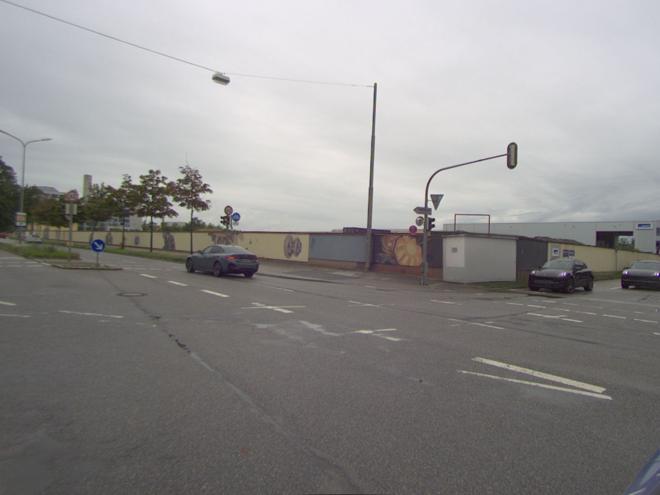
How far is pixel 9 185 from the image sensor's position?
4572cm

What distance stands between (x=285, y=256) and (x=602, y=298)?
21515mm

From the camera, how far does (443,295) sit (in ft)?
49.7

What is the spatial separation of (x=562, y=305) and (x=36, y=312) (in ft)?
46.4

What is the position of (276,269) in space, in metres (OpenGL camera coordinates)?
(-3.20, -1.29, -24.80)

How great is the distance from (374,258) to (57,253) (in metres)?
19.6

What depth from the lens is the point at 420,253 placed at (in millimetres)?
22890

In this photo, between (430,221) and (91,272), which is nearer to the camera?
(91,272)

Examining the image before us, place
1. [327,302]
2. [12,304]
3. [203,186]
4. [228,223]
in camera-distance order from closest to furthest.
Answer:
[12,304] → [327,302] → [228,223] → [203,186]

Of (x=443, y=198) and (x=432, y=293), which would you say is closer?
(x=432, y=293)

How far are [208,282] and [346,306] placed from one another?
7.07 metres

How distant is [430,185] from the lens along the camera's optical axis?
1973cm

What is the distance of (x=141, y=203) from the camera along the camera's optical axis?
119 ft

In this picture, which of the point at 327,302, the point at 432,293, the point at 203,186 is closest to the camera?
the point at 327,302

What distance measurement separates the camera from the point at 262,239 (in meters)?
34.8

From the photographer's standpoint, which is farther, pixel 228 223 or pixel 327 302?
pixel 228 223

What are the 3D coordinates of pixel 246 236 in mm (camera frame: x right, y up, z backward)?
(-7413, 899, -36687)

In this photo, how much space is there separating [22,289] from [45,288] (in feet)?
1.68

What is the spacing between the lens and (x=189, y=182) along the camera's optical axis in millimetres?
30019

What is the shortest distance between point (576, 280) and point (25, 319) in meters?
21.1

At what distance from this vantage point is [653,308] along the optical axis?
13685 millimetres

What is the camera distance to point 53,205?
69.2 metres

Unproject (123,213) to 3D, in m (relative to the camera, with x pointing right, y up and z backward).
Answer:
(-21.34, 3.41, -43.23)
